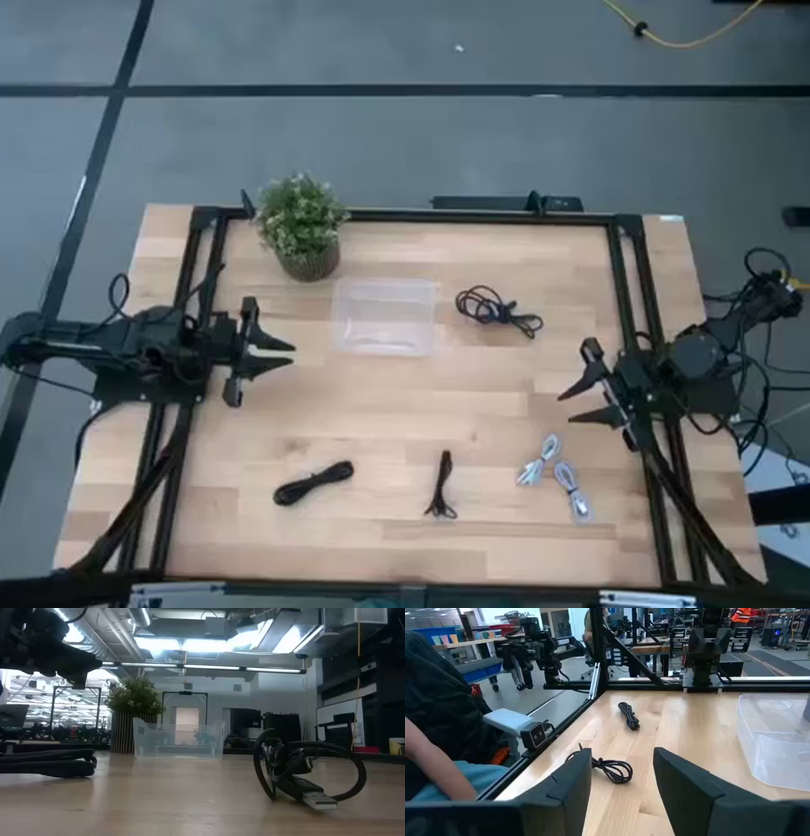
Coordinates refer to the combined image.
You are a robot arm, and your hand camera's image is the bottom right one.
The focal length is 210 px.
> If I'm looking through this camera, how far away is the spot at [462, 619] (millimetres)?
About 3395 mm.
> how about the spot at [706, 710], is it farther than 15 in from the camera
Yep.
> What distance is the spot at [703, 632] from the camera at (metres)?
About 0.507 m.
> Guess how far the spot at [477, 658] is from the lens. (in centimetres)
About 372.5 cm.
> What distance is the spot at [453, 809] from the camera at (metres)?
About 0.033 m.
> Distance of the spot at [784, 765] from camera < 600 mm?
Yep.
